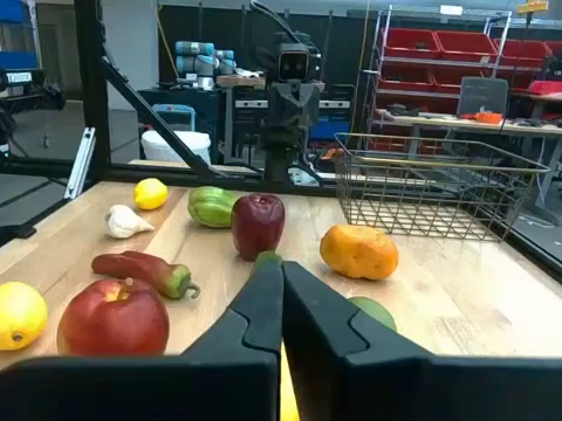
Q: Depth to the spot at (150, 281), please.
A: The camera is separated from the spot at (150, 281) by 385 mm.
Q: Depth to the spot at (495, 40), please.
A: The camera is separated from the spot at (495, 40) by 4103 mm.
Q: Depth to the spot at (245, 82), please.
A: The camera is separated from the spot at (245, 82) by 2540 mm.
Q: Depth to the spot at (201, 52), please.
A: The camera is separated from the spot at (201, 52) by 2578 mm.
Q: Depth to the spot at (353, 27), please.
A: The camera is separated from the spot at (353, 27) by 4098 mm.
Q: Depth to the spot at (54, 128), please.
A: The camera is separated from the spot at (54, 128) by 4373 mm.
